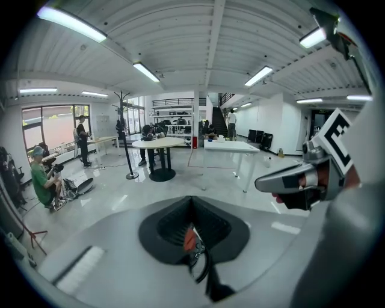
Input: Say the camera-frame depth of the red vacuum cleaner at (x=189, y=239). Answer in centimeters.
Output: About 43.8 cm from the camera.
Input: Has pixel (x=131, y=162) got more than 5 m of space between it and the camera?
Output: no
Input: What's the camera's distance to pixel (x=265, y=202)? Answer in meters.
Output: Around 1.054 m.
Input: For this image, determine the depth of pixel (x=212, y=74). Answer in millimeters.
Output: Roughly 2404 mm from the viewpoint.
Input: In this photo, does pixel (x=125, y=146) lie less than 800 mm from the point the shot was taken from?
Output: no
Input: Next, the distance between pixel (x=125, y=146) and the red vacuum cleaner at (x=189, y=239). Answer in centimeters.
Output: My estimate is 175.2 cm.
